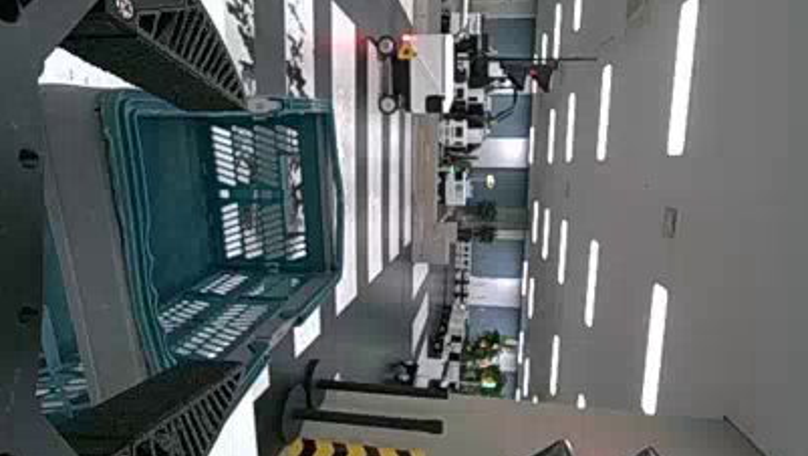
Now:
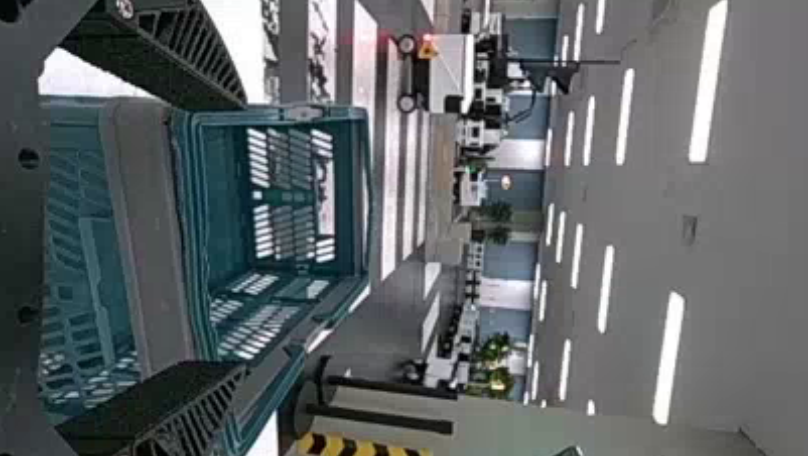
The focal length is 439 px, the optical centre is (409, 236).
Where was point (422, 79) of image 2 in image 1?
[402, 80]
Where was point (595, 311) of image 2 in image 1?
[582, 306]
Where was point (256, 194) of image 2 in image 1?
[224, 193]
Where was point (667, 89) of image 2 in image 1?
[645, 84]
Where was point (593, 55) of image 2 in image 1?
[571, 52]
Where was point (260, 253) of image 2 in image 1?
[230, 253]
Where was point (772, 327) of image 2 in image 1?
[752, 314]
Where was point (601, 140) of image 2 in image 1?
[582, 136]
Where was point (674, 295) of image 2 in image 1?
[657, 287]
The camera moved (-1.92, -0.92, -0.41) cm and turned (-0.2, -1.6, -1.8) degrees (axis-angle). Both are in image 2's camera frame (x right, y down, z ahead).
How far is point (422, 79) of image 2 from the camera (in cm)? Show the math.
Match in image 1: (402, 80)
Lens distortion: small
Without the rotation = (402, 80) rotated by (0.2, 1.6, 1.8) degrees = (419, 78)
Parallax in x = 419 - 422 = -3 px, too small to triangulate
Estimated depth ≈ 431.3 cm
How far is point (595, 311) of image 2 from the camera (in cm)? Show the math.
Match in image 1: (582, 306)
Lens distortion: small
Without the rotation = (582, 306) rotated by (0.2, 1.6, 1.8) degrees = (594, 311)
Parallax in x = 594 - 595 = -1 px, too small to triangulate
Estimated depth ≈ 673.7 cm
